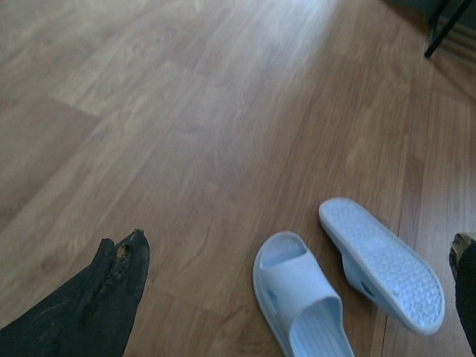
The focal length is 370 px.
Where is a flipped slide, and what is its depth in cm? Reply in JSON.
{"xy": [381, 263], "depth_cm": 50.2}
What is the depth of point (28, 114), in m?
0.602
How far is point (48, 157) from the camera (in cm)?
56.7
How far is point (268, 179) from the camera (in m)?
0.632
